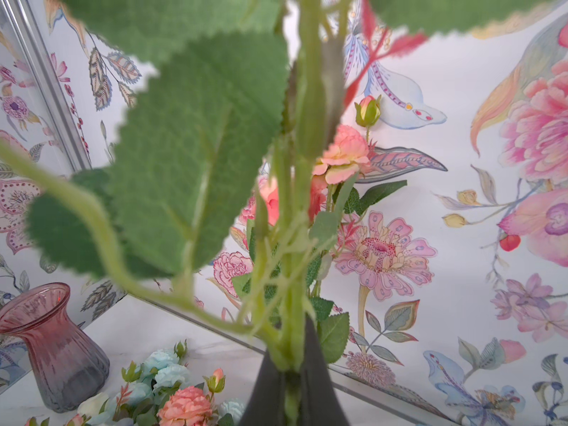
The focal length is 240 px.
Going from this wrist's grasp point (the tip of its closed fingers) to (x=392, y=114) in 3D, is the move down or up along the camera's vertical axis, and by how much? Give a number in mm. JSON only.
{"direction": "up", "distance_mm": 160}

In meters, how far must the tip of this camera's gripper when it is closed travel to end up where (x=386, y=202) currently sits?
0.278

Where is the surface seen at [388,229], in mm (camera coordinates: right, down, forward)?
(152, 22, 344)

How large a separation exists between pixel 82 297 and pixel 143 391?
0.392m

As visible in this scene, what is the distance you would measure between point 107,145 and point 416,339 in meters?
0.729

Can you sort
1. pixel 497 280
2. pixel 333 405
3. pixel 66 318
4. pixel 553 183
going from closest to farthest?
pixel 333 405
pixel 553 183
pixel 497 280
pixel 66 318

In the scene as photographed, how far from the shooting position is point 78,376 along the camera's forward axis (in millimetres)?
457

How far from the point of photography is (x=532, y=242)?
276 millimetres

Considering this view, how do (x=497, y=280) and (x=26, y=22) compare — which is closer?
(x=497, y=280)

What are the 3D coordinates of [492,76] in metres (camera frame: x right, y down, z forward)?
(0.212, -0.130, 0.234)

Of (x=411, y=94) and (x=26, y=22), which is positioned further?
(x=26, y=22)

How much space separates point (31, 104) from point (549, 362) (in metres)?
1.019

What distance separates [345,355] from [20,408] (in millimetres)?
642

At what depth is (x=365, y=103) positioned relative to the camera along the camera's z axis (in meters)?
0.290

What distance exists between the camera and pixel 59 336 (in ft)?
1.409

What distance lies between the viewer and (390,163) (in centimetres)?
30.7

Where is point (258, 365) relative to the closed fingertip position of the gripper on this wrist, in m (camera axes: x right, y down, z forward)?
(-0.057, 0.262, 0.434)

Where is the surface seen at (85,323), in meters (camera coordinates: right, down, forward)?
(-0.562, 0.290, 0.694)

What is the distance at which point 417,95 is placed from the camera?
0.266m

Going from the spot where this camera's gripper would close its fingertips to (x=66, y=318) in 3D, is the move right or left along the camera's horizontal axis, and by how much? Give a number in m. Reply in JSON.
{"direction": "left", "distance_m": 0.398}

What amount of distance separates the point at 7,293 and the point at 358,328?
755 mm

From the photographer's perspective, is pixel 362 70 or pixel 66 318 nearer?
pixel 362 70

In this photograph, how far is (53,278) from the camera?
0.610m

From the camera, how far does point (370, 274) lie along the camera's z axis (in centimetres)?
38.6

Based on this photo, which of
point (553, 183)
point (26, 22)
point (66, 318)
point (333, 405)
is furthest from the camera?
point (26, 22)

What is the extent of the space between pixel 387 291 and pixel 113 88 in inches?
24.36

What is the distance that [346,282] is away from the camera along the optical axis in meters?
0.412
